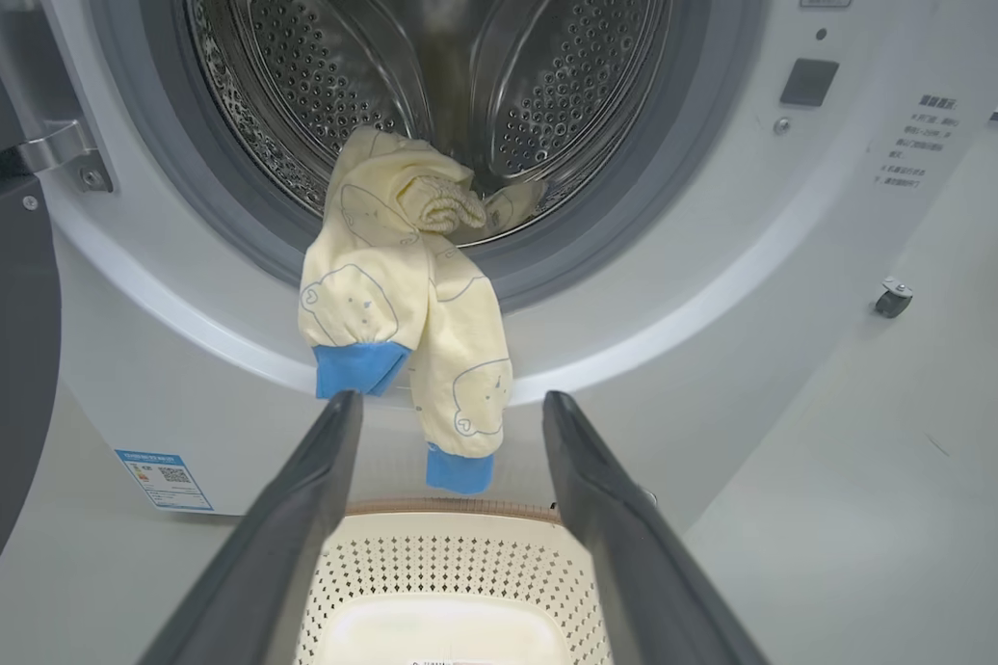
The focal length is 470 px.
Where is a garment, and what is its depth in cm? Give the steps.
Position in the image: (399, 302)
Edge pixels: (301, 290), (502, 326)
Span in pixels = √((502 − 301)² + (326 − 290)²) = 204 px
Real span ≈ 13.8 cm
Distance = focal length × real span / span in pixels = 470 × 13.8 / 204 = 31.8 cm
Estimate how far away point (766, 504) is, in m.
0.580
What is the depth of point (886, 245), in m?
0.268
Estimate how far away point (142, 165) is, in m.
0.277
